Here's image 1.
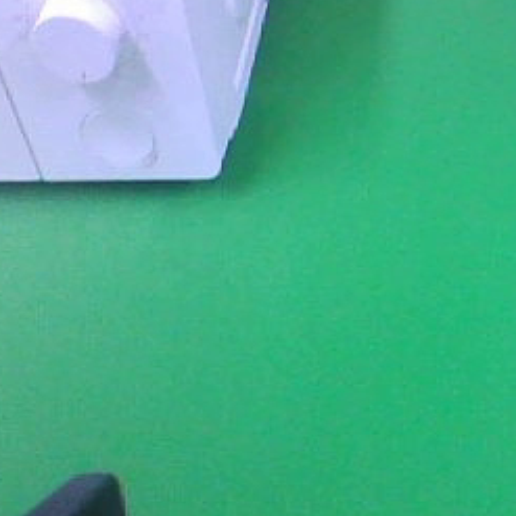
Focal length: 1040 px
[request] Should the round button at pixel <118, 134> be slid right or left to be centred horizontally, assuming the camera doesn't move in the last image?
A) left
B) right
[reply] B
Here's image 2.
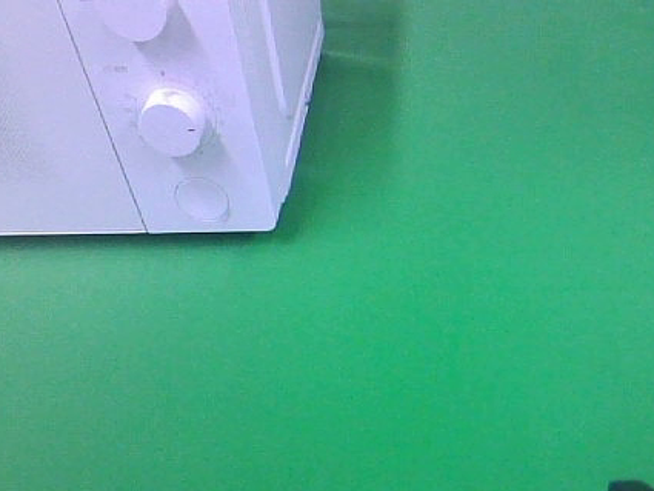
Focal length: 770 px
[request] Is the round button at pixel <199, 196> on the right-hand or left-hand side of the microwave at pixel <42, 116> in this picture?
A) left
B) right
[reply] B
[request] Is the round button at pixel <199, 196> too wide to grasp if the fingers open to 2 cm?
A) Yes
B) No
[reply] A
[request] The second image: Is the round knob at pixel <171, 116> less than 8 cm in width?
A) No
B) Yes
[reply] B
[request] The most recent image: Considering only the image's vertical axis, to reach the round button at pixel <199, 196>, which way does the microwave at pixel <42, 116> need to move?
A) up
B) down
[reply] B
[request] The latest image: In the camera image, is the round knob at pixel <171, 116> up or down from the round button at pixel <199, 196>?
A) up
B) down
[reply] A
